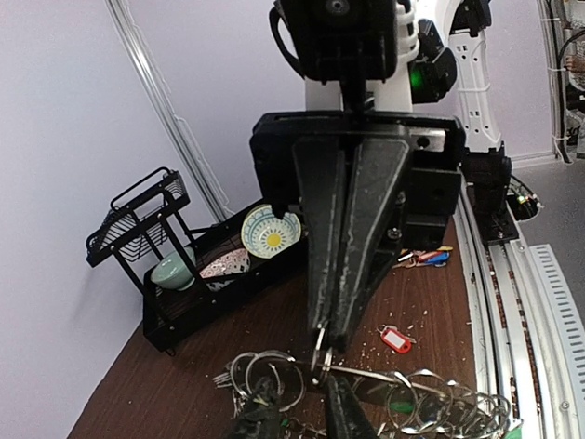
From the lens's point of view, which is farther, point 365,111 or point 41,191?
point 41,191

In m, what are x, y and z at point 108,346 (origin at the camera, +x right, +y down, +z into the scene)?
(-0.420, 0.284, 0.587)

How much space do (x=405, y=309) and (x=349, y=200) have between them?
390mm

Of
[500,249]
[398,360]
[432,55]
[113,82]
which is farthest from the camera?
[113,82]

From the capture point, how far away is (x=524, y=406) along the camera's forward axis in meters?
0.239

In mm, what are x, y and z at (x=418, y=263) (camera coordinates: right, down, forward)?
(216, 75, 506)

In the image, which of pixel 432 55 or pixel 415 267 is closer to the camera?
pixel 432 55

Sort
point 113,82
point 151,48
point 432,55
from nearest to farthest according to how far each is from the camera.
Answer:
point 432,55
point 113,82
point 151,48

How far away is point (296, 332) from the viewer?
486 millimetres

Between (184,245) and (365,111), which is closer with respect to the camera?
(365,111)

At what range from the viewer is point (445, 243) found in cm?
52.0

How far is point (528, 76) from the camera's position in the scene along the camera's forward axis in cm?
52.0

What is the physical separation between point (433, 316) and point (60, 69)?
932 millimetres

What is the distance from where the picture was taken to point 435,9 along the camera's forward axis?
0.240 metres

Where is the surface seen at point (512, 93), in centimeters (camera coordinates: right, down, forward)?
(50.4, -29.5, 55.8)

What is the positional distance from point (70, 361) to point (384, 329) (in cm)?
61.7

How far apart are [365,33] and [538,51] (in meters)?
0.728

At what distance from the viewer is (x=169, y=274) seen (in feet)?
2.149

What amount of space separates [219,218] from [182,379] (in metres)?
0.628

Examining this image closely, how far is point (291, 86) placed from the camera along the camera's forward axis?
2.393ft

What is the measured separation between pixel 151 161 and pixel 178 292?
0.379 meters

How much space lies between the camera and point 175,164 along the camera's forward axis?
898mm

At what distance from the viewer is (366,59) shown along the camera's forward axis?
0.309 ft
